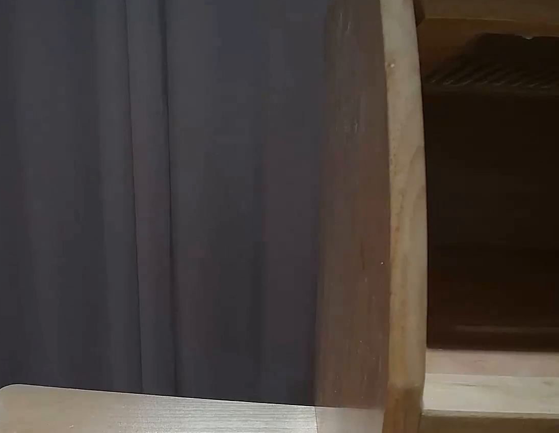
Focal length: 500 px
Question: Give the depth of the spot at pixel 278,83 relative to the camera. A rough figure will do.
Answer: Around 104cm.

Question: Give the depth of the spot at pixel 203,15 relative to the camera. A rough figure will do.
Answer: Around 103cm.

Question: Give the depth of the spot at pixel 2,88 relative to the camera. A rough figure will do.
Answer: Around 103cm.

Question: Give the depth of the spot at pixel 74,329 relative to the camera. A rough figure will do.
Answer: Around 108cm.

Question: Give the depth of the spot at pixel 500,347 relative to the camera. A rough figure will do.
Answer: Around 28cm.

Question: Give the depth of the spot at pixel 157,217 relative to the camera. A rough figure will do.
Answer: Around 105cm.

